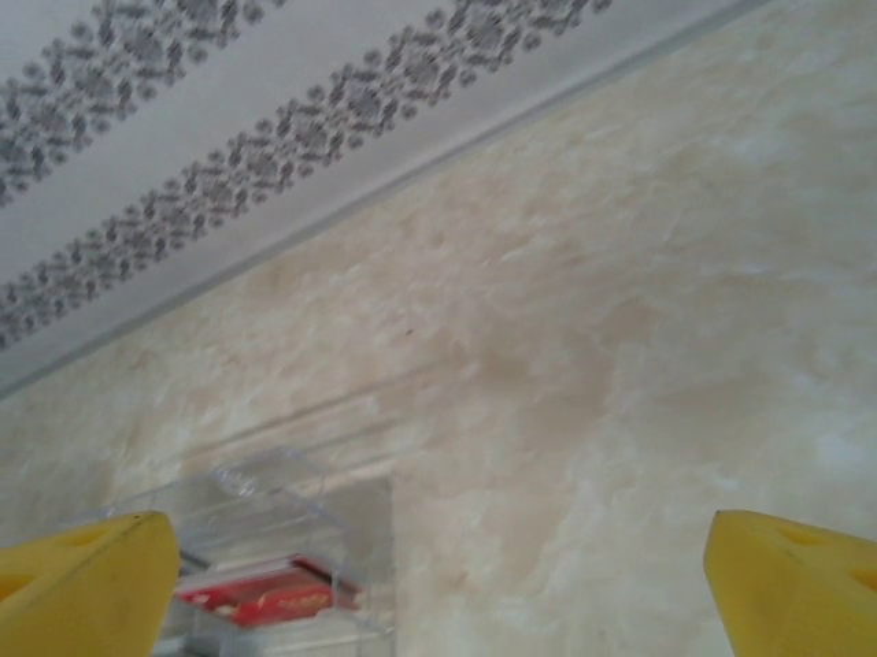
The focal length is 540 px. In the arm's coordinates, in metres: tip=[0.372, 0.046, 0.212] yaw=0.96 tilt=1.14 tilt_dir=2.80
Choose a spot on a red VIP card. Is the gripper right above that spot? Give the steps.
Red VIP card: at (281, 589)
Going straight down, the gripper lands at: (667, 643)
Offset right in the image ≈ -0.173 m
Offset up in the image ≈ 0.029 m
Image right, in the arm's axes = (cos(yaw), sin(yaw)) = (cos(0.96), sin(0.96)) = (0.574, 0.819)
Image up, in the arm's axes = (-sin(yaw), cos(yaw)) = (-0.819, 0.574)
Move = offset right × image right + offset up × image up = -0.173 × (0.574, 0.819) + 0.029 × (-0.819, 0.574) = (-0.123, -0.125) m
Goal = tip + move = (0.372, 0.046) + (-0.123, -0.125) = (0.249, -0.079) m
Distance to move = √((-0.123)² + (-0.125)²) = 0.175 m
Lined up (within 0.02 m)? 0.175 ≥ 0.02, so no
